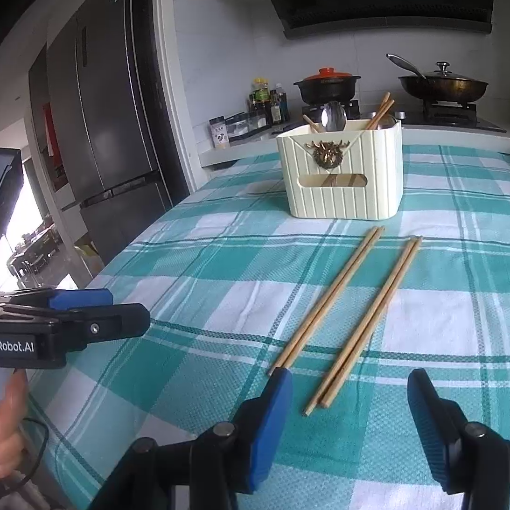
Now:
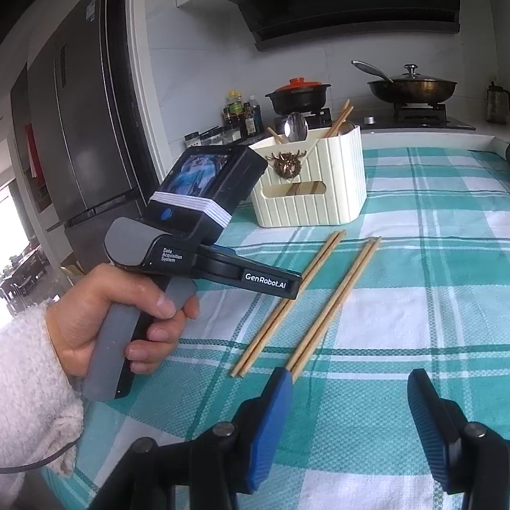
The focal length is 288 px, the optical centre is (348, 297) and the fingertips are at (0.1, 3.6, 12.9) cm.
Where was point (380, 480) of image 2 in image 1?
[431, 490]
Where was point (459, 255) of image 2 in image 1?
[500, 261]
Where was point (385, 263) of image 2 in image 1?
[428, 264]
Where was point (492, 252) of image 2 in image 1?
out of view
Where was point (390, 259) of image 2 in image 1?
[433, 260]
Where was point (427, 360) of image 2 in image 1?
[475, 368]
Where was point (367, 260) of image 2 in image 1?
[410, 259]
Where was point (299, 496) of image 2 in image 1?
[348, 508]
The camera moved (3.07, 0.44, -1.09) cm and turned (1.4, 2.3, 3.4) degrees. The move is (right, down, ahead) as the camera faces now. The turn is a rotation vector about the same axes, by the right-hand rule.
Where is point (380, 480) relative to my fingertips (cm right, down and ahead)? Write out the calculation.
In image 1: (431, 490)
Lens distortion: too large to triangulate
Estimated depth ~ 14.3 cm
Right of the camera ~ 1.8 cm
Down from the camera ~ 10.7 cm
Offset = (right, down, depth) - fingertips = (1.8, 10.7, 14.3) - (0.1, 3.6, 12.9) = (1.7, 7.1, 1.4) cm
Between the fingers? no
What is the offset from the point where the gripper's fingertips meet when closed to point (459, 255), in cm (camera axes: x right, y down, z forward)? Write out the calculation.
In image 1: (500, 261)
Lens distortion: too large to triangulate
Estimated depth ~ 30.6 cm
Right of the camera ~ 12.6 cm
Down from the camera ~ -4.8 cm
Offset = (right, down, depth) - fingertips = (12.6, -4.8, 30.6) - (0.1, 3.6, 12.9) = (12.5, -8.4, 17.7) cm
Between the fingers? no
